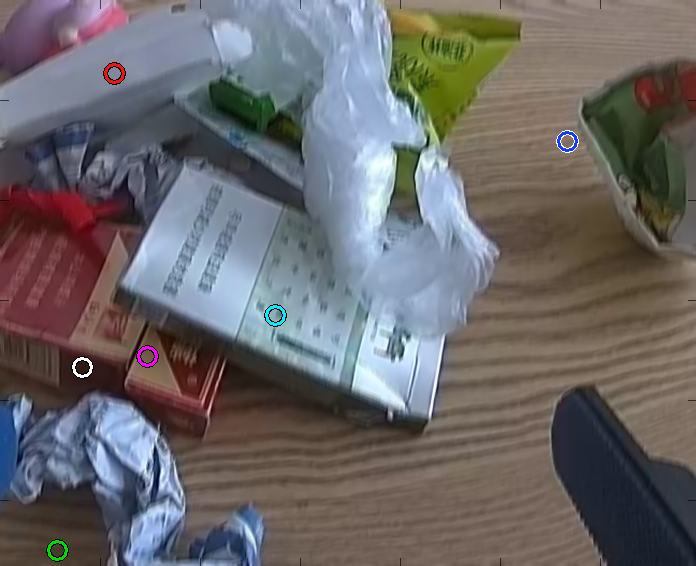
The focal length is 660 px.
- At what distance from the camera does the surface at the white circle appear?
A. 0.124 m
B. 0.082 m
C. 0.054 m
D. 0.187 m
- D
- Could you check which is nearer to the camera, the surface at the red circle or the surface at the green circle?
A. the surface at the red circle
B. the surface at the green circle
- B
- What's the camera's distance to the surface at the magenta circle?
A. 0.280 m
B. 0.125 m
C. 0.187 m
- C
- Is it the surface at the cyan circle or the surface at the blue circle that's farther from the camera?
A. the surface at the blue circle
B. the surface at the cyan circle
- A
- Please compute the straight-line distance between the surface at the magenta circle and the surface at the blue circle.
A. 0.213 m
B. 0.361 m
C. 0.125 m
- A
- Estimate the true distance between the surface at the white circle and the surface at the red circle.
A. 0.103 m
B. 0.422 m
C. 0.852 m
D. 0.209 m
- A
